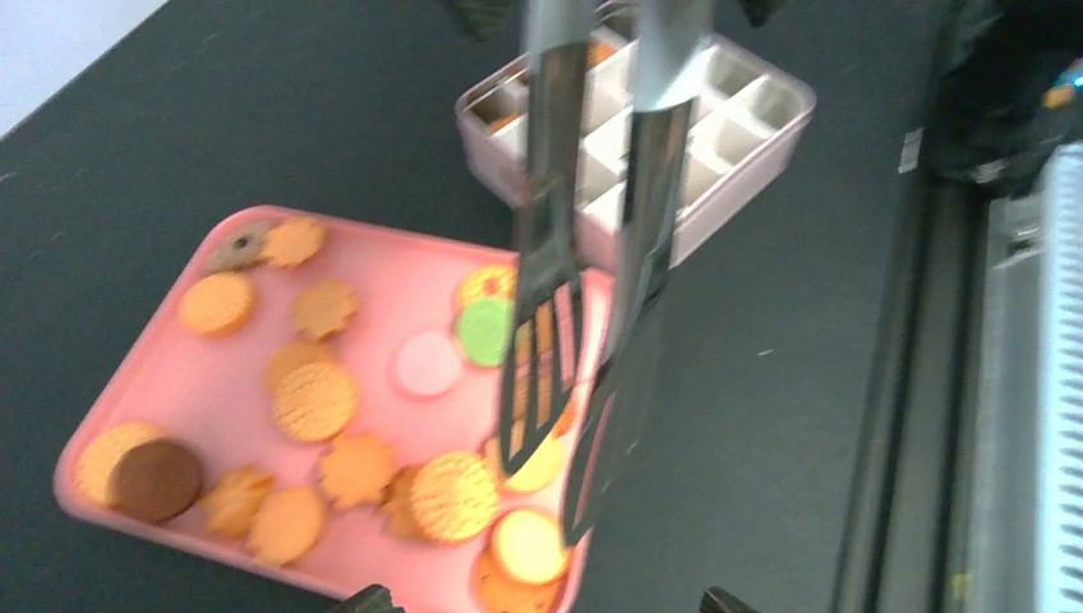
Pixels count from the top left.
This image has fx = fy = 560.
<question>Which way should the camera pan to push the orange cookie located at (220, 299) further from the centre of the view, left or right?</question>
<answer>right</answer>
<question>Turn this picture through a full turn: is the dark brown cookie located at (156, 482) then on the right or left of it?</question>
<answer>left</answer>
